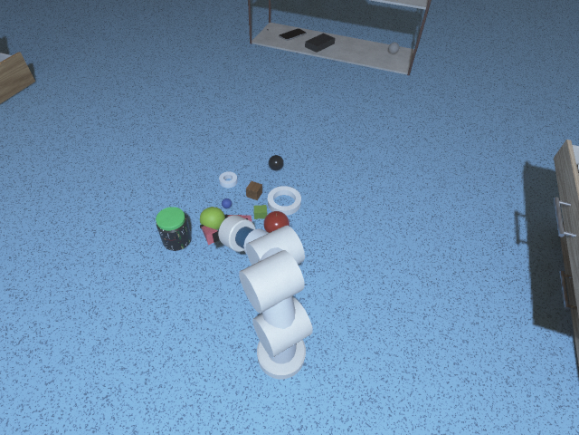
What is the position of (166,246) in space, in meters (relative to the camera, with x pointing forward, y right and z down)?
(1.147, -0.371, 0.088)

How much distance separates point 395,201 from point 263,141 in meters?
0.565

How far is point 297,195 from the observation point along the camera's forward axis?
4.247ft

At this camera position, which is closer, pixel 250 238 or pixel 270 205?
pixel 250 238

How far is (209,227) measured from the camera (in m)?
0.975

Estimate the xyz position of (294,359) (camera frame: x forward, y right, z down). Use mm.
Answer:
(917, 12, 340)

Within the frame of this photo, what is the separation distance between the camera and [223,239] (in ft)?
3.060

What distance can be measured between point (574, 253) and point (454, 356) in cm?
36.7

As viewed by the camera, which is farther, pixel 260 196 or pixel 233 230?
pixel 260 196

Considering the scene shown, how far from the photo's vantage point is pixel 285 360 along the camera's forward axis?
2.939ft

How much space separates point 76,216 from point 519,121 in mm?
1797

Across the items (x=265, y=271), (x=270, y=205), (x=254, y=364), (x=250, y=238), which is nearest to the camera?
(x=265, y=271)

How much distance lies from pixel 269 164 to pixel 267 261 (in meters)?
0.690

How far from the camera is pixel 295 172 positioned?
1.404 metres

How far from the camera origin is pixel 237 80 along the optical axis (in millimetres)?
1818

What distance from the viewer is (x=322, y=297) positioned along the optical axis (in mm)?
1069

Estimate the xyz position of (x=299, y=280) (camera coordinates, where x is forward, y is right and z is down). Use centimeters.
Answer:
(74.5, 2.0, 12.3)

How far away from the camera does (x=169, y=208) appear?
44.05 inches

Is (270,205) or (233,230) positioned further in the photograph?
(270,205)

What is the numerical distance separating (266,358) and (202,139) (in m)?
0.930

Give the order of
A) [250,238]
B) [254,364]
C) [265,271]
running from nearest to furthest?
[265,271], [250,238], [254,364]

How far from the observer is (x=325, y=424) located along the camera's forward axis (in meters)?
0.858

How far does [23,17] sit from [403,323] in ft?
8.534
